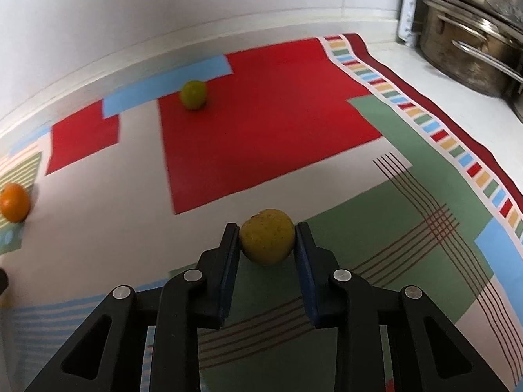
Edge to edge, the small yellow-green fruit seen at [268, 236] spans 1.0 inches.
Between the small green fruit seen at [193, 95] and the small yellow-green fruit seen at [268, 236], the more distant from the lens is the small green fruit.
